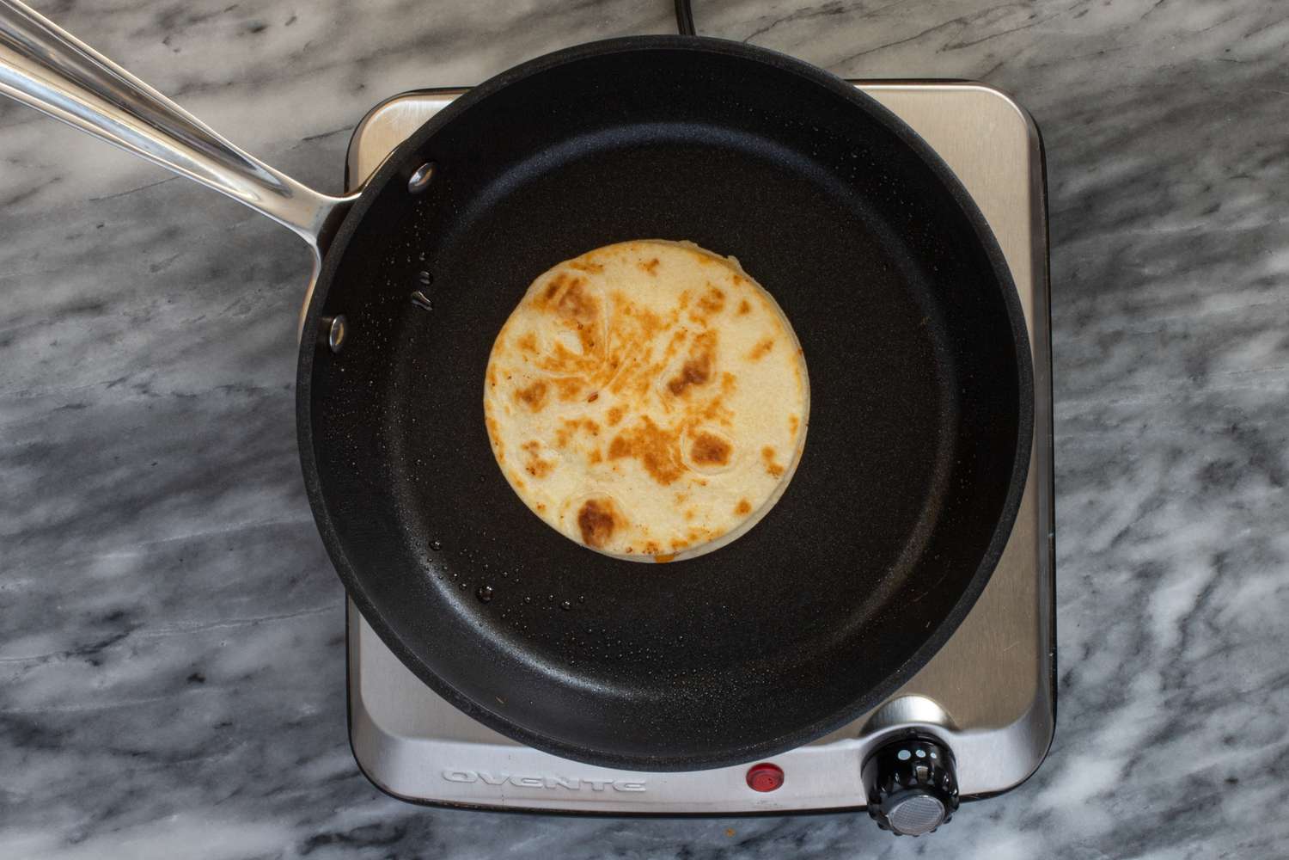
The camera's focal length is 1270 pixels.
Edge to edge, the round flatbread spans 5 inches.
The span of the pan rim from edge to edge is 10 inches.
From the viewpoint of this photo, the round flatbread is 19 inches away.
Side to side, the width of the stainless steel hot plate base is about 11 inches.
The pan rim sits 17 inches from the camera.
